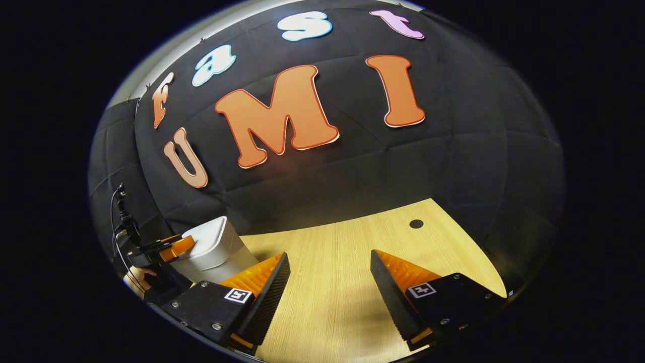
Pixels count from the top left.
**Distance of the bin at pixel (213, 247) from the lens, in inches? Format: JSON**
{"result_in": 10.9}

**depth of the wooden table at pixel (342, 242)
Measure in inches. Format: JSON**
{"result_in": 23.4}

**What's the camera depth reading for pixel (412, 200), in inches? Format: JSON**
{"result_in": 24.5}

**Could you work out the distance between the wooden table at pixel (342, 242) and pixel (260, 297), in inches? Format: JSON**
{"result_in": 22.1}

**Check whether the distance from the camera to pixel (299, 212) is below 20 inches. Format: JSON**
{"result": false}

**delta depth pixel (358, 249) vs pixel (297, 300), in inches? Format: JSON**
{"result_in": 6.0}

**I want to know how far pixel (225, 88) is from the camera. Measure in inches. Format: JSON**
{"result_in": 15.4}

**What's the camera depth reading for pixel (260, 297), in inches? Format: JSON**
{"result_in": 2.8}

